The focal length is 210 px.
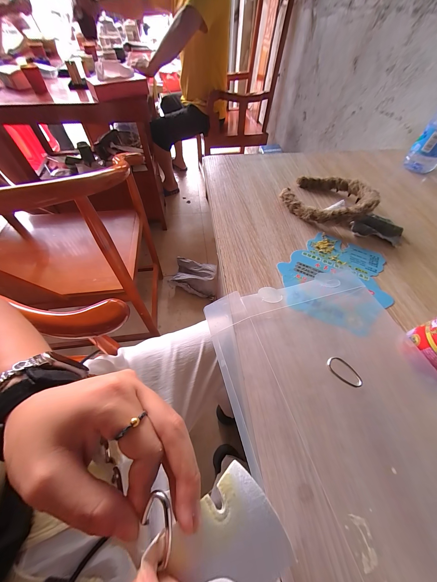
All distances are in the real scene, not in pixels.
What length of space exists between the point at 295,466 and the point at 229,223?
34.4 cm

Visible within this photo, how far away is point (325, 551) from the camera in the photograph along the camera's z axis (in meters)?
0.161

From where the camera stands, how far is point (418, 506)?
0.589 feet

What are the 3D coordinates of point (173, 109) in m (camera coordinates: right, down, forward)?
(-0.348, -1.402, 1.591)

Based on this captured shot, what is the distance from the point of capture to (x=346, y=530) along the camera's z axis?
0.149 m

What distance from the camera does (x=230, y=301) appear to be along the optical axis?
26.6 centimetres

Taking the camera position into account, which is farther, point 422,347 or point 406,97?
point 406,97

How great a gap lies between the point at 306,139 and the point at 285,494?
1488mm

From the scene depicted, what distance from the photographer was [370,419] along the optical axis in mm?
213

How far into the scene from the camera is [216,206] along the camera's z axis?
0.401m

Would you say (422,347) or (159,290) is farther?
(159,290)

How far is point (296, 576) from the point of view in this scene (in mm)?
155

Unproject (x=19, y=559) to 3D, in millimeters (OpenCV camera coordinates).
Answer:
(-184, 249, 191)

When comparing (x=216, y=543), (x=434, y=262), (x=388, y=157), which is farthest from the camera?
(x=388, y=157)

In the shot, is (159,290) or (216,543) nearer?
(216,543)

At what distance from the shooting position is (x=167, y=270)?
138.9 centimetres

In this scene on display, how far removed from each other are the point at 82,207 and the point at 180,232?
113.3cm

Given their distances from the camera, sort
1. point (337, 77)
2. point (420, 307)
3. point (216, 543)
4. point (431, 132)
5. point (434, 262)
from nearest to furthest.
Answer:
1. point (216, 543)
2. point (420, 307)
3. point (434, 262)
4. point (431, 132)
5. point (337, 77)

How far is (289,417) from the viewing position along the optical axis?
0.212 metres

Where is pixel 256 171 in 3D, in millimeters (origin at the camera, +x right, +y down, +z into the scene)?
(90, -282, 488)

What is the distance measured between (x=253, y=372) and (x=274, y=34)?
2.016 metres

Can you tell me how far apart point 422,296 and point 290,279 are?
0.195m

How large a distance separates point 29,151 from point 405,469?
2129 millimetres
